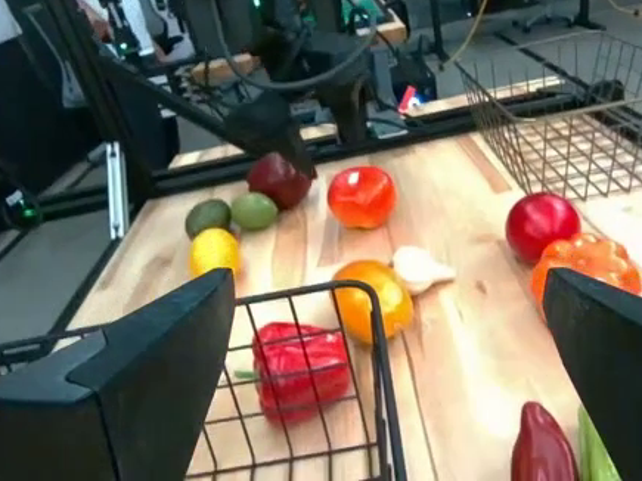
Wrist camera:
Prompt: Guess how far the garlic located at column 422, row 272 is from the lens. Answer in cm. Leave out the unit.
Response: 45

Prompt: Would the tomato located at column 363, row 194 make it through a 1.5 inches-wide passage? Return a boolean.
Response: False

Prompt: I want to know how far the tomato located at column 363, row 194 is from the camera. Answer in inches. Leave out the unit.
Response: 22

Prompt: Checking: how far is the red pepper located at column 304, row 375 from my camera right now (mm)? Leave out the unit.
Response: 338

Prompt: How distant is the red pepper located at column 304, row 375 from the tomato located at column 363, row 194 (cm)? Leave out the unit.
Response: 26

